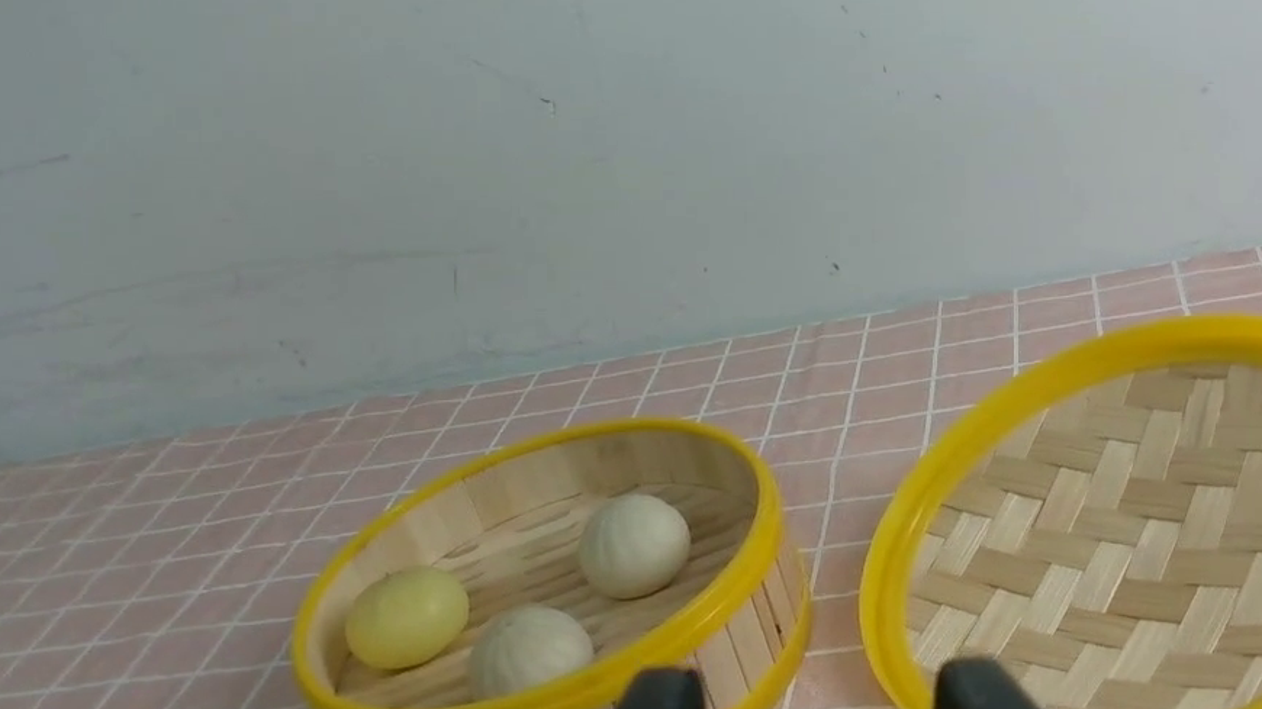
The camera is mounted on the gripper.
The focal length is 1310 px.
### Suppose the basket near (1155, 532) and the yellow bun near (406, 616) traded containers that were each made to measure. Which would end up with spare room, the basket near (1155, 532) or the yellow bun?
The yellow bun

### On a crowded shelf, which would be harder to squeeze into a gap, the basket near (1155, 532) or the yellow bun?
The basket

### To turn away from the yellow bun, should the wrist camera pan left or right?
Right

